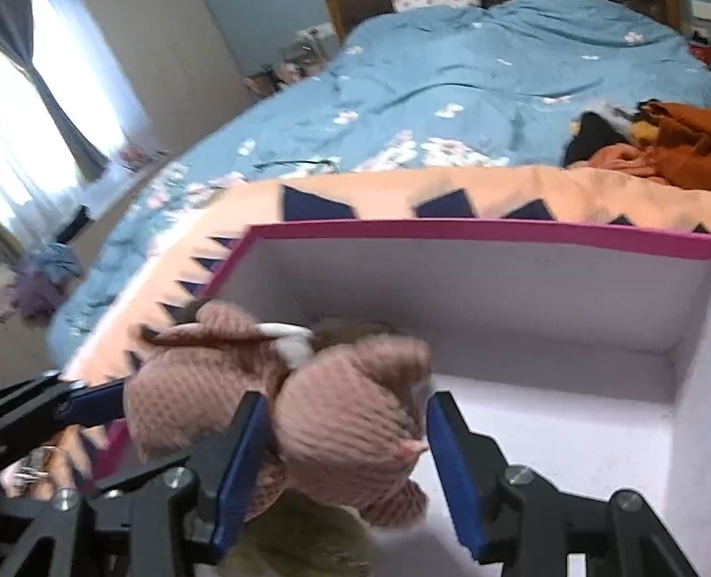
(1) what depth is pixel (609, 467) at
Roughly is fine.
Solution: 17cm, roughly.
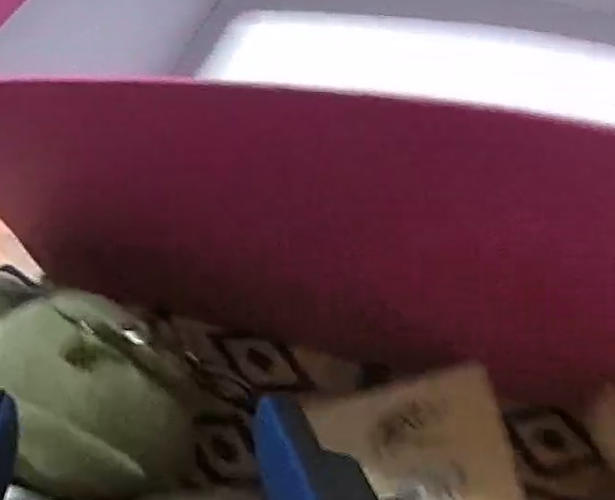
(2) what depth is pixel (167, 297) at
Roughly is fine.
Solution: 19cm, roughly.
